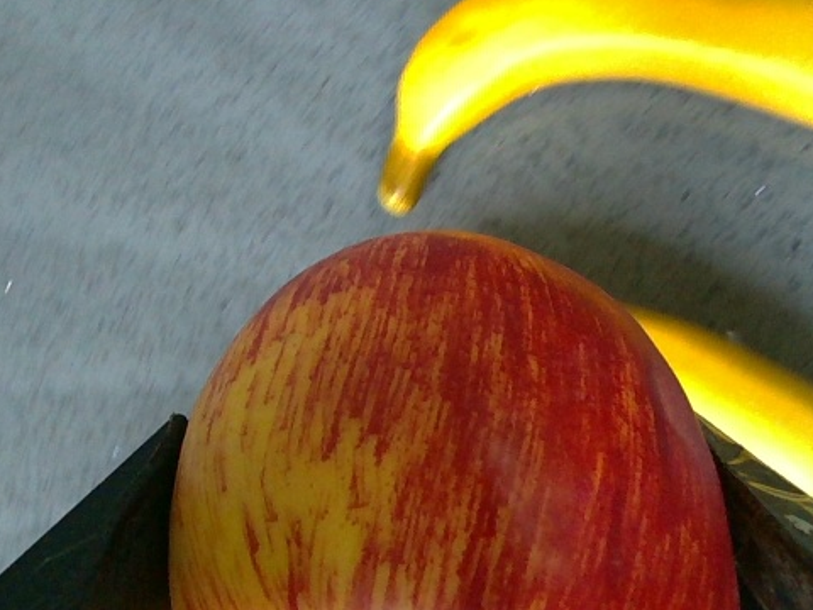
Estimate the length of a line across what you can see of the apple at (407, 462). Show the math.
Real size: about 6.1 cm
Edges: (180, 462), (712, 462)
Size in pixels = 712 - 180 = 532 px
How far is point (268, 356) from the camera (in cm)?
7.7
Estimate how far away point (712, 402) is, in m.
0.191
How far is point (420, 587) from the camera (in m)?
0.060
